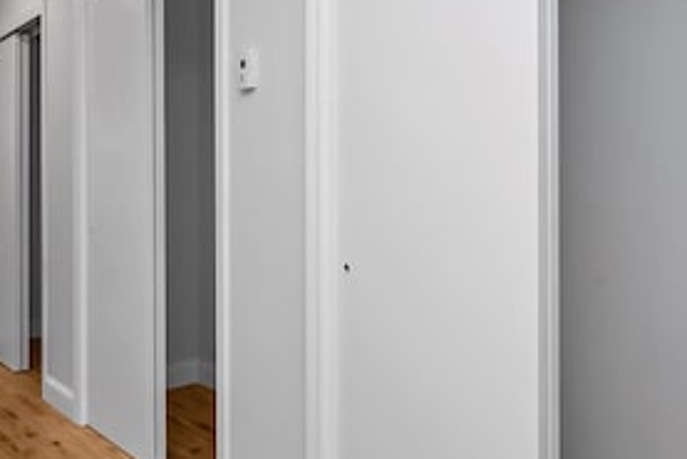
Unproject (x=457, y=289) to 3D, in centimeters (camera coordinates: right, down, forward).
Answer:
(26, 13, 165)

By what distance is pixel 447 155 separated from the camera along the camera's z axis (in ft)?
5.41

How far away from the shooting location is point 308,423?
2056 millimetres

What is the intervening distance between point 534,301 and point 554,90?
0.44 meters

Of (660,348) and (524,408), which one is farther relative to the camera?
(660,348)

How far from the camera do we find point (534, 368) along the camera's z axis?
151 centimetres

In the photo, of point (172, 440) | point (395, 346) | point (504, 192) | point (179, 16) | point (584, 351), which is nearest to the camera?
point (504, 192)

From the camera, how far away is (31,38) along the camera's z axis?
439 cm

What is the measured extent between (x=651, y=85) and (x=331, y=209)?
3.36 feet

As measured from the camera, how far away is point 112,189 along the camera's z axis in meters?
3.19

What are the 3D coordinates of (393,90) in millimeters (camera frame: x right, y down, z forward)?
(125, -355, 1778)

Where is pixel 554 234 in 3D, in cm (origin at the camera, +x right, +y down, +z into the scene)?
(44, 1, 149)

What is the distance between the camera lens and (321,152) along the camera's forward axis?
197cm

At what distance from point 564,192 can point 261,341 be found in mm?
1091

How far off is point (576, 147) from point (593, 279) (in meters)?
0.42

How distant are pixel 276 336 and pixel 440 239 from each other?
75cm

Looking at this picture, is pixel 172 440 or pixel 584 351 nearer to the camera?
pixel 584 351

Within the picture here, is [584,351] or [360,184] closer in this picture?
[360,184]

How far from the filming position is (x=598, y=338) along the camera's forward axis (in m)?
2.30

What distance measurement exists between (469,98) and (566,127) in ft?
2.76

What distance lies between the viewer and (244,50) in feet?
7.36

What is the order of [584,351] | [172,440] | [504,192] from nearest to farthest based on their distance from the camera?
[504,192]
[584,351]
[172,440]

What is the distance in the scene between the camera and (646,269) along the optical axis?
2.16 metres
